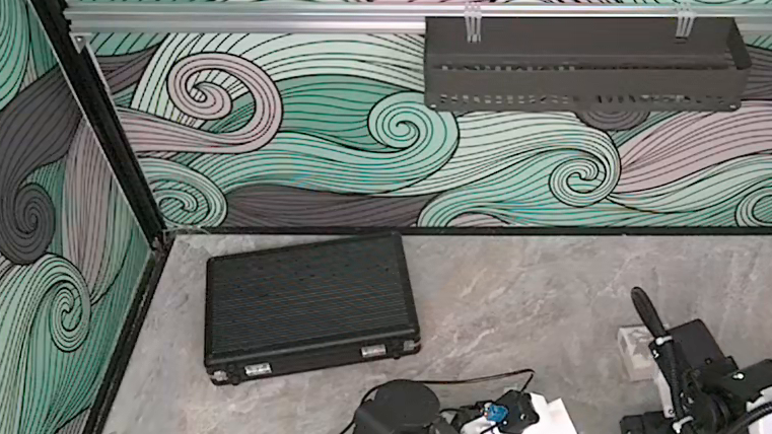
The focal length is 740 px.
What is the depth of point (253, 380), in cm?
104.0
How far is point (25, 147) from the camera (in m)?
0.93
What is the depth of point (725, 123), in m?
1.13
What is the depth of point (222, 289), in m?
1.08
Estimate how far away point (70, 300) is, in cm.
103.4
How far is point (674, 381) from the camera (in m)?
0.73
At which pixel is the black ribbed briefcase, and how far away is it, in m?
(290, 308), 1.048 m
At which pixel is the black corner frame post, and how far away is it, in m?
(93, 87), 1.043 m
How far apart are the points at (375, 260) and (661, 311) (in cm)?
44.4
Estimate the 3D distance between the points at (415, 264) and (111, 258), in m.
0.47
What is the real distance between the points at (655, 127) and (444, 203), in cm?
35.9
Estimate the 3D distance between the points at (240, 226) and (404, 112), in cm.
36.8
